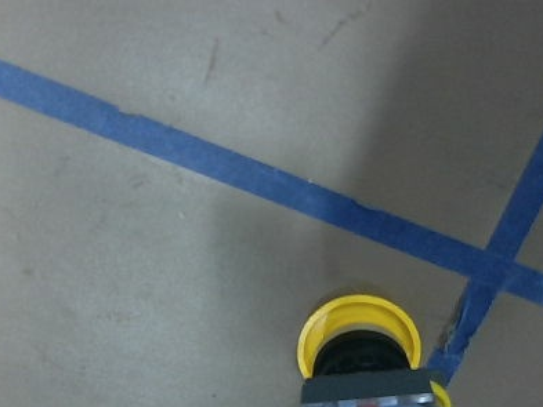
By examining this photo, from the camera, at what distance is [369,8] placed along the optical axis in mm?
175

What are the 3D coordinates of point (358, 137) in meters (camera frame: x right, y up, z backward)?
(0.025, 0.019, -0.185)

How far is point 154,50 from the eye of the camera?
182 mm

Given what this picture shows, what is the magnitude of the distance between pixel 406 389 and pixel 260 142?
3.19 inches

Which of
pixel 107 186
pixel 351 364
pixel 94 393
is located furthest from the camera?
pixel 94 393

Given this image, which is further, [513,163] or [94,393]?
[94,393]

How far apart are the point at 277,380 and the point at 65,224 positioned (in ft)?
0.272

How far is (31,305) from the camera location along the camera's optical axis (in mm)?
207

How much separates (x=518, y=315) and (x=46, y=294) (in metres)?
0.150

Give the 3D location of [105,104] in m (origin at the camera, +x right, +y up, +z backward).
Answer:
(-0.047, 0.028, -0.187)

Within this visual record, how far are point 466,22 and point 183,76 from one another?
8.0 centimetres

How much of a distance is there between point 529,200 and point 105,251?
130 mm

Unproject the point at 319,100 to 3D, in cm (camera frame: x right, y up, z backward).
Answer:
(1.4, 2.9, -18.3)

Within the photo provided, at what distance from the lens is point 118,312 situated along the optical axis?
0.675ft

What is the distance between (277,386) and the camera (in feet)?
0.691

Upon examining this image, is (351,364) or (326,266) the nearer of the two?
(351,364)

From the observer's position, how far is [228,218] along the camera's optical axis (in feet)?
0.639

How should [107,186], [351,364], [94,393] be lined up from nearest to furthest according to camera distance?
[351,364]
[107,186]
[94,393]

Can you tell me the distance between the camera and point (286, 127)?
0.186 m

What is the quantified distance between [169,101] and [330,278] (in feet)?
0.234

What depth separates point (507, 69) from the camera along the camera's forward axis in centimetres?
17.7

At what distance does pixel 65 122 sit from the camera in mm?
189
